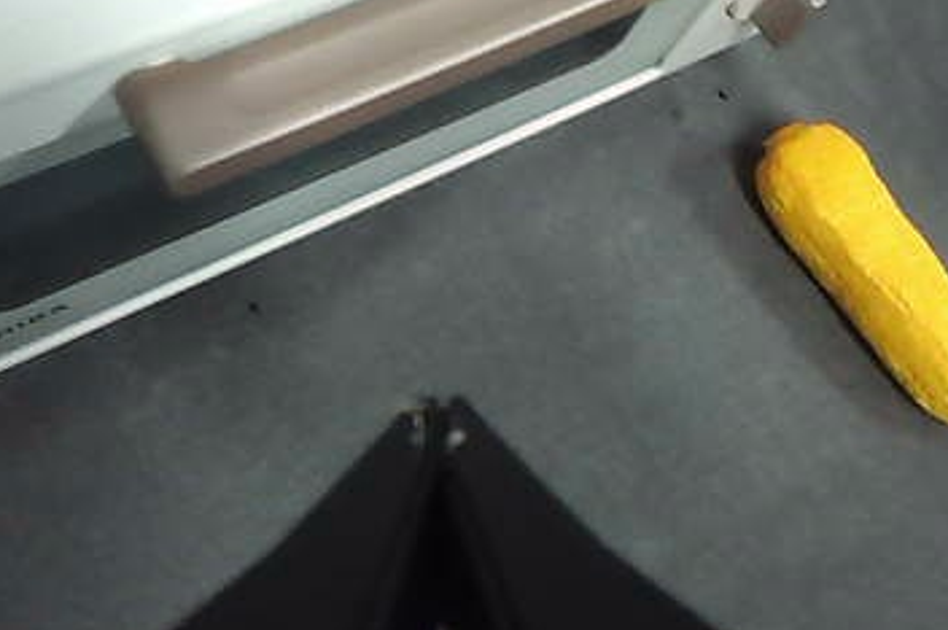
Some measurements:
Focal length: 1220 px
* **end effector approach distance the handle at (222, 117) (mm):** 140
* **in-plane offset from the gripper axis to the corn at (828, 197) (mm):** 148 to the right, 94 down
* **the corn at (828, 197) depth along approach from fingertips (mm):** 332
